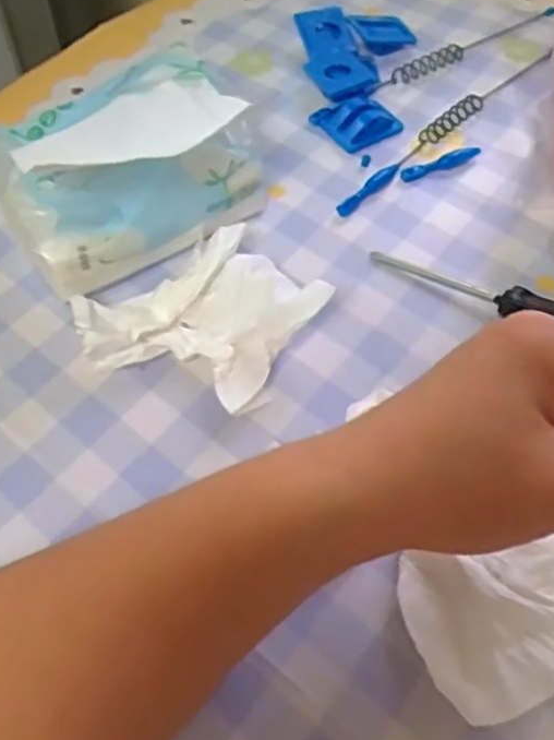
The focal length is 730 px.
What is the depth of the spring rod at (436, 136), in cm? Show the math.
Edges: (337, 215), (550, 48)
Real size ≈ 17.8 cm
Apparent size = √((550 − 337)² + (215 − 48)²) = 271 px
Distance = focal length × real size ÷ apparent size = 730 × 17.8 ÷ 271 = 47.9 cm
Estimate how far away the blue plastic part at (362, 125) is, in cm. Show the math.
Edges: (309, 117), (403, 128)
Real size ≈ 6.2 cm
Apparent size = √((403 − 309)² + (128 − 117)²) = 95 px
Distance = focal length × real size ÷ apparent size = 730 × 6.2 ÷ 95 = 47.6 cm
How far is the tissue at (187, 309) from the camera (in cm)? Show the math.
Edges: (73, 297), (241, 412)
Real size ≈ 10.2 cm
Apparent size = √((241 − 73)² + (412 − 297)²) = 204 px
Distance = focal length × real size ÷ apparent size = 730 × 10.2 ÷ 204 = 36.5 cm
